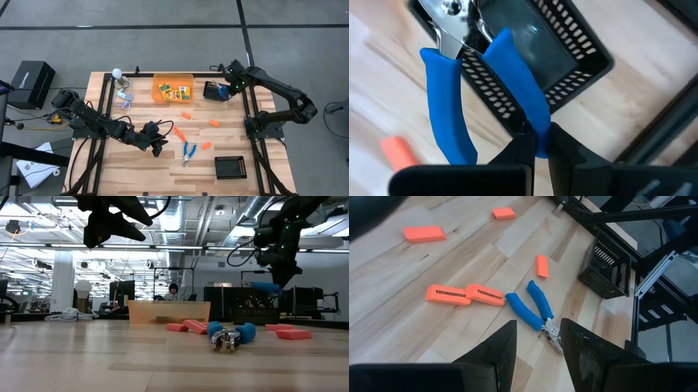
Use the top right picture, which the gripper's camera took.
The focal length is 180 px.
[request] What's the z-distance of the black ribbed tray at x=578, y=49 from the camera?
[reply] 7.2 in.
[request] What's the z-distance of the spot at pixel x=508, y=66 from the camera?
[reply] 3.1 in.
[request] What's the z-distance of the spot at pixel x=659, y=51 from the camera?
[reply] 7.9 in.
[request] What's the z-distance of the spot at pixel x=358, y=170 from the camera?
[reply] 9.1 in.
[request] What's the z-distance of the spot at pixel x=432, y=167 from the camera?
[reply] 1.4 in.
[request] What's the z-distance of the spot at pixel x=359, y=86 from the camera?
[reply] 8.6 in.
